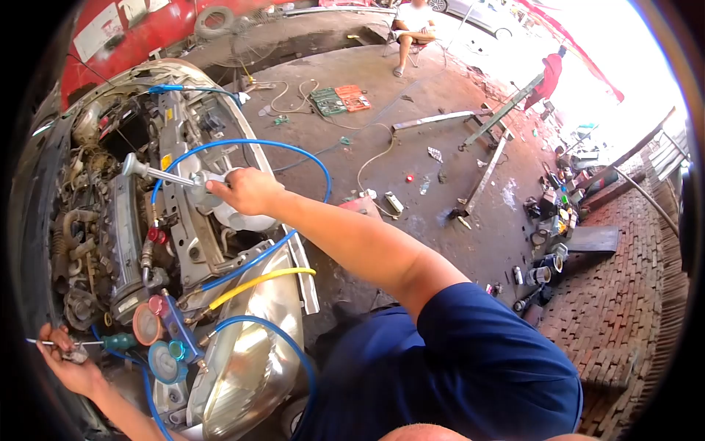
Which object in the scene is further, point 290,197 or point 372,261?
point 290,197

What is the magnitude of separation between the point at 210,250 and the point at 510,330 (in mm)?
547

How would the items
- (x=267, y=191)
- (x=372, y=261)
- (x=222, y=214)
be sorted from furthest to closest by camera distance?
(x=222, y=214) → (x=267, y=191) → (x=372, y=261)

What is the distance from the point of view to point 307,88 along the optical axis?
2.064 metres

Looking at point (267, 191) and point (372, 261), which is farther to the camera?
point (267, 191)

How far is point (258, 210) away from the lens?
35.4 centimetres

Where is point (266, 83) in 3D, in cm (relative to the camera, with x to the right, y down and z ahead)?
(-94.3, -151.4, 203.7)

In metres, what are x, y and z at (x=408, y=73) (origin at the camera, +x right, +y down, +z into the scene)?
(0.733, -1.896, 2.395)

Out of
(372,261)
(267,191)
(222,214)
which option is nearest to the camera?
(372,261)

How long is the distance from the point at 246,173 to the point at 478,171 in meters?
2.351

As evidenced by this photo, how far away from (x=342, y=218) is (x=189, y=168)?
49.5 cm

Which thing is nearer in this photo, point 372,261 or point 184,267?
point 372,261

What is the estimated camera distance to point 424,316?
0.251 metres

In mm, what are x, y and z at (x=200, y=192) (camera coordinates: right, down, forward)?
(-291, -54, 364)

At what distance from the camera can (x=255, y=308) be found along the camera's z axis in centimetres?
52.6

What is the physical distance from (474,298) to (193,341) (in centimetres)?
42.8

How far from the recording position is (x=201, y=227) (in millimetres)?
431

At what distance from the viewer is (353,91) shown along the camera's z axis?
6.816 ft

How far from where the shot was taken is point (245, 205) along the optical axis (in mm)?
350

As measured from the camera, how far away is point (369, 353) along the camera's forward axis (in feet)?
1.137

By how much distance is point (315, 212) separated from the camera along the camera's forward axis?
0.341 metres

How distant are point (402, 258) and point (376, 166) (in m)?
1.621

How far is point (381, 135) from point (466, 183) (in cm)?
95.2
